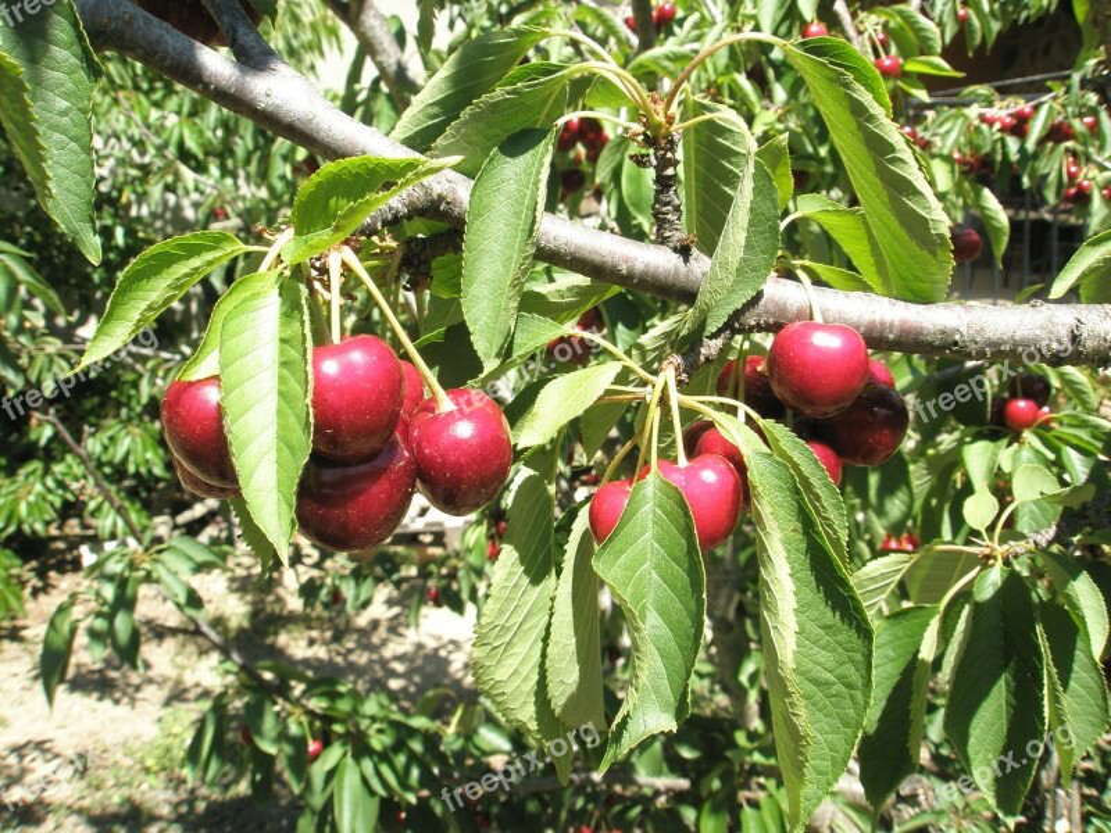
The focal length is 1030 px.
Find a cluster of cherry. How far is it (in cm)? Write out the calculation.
Position in the image: (358, 444)
Endpoints: (167, 436), (511, 450)
Size in pixels = √((511 - 167)² + (450 - 436)²) = 344 px
Physical size ≈ 6.8 cm
Depth = focal length × physical size / size in pixels = 1030 × 6.8 / 344 = 20.4 cm
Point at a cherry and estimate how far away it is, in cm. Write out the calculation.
Position in the image: (356, 397)
Endpoints: (345, 461), (365, 336)
Size in pixels = √((365 - 345)² + (461 - 336)²) = 127 px
Physical size ≈ 2.3 cm
Depth = focal length × physical size / size in pixels = 1030 × 2.3 / 127 = 18.7 cm
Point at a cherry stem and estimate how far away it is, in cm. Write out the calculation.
Position in the image: (399, 331)
Endpoints: (345, 246), (450, 410)
Size in pixels = √((450 - 345)² + (410 - 246)²) = 195 px
Physical size ≈ 3.9 cm
Depth = focal length × physical size / size in pixels = 1030 × 3.9 / 195 = 20.6 cm
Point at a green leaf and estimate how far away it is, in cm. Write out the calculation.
Position in the image: (656, 610)
Endpoints: (650, 735), (658, 474)
Size in pixels = √((658 - 650)² + (735 - 474)²) = 261 px
Physical size ≈ 5.0 cm
Depth = focal length × physical size / size in pixels = 1030 × 5.0 / 261 = 19.7 cm
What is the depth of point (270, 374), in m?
0.174
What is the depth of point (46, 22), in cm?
18.0
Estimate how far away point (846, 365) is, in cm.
23.3
